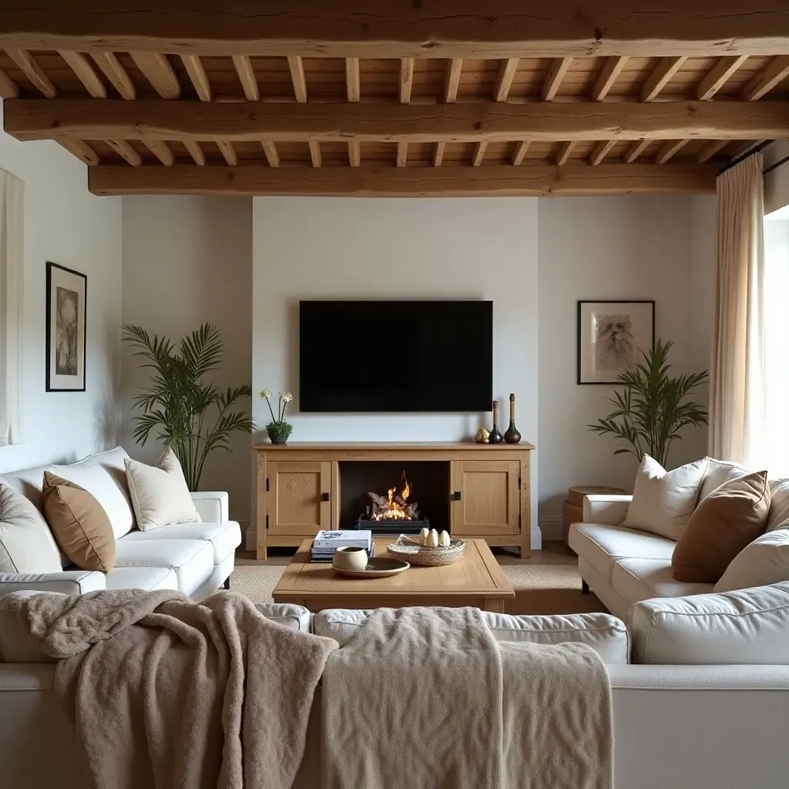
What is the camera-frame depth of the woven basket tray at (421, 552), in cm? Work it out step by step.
Edges: (387, 547), (464, 554)
Real size across the view: about 35.7 cm
Apparent size = sqrt((464 - 387)^2 + (554 - 547)^2) = 77 px
Focal length: about 750 px
Distance = focal length * real size / apparent size = 750 * 35.7 / 77 = 347.7 cm
